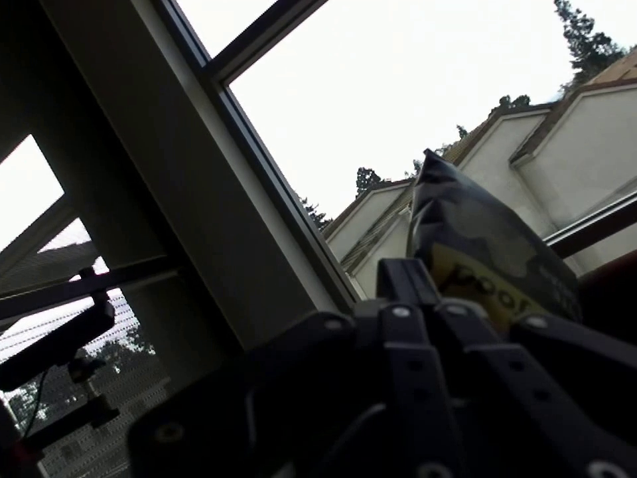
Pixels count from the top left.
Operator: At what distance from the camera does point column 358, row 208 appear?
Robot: About 1419 millimeters.
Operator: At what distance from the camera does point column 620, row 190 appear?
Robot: About 1192 millimeters.
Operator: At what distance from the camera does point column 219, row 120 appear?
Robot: About 1397 millimeters.
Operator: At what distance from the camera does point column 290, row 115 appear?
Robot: About 1448 millimeters.
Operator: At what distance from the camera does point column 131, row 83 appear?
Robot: About 1365 millimeters.
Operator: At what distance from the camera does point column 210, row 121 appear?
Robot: About 1349 millimeters.
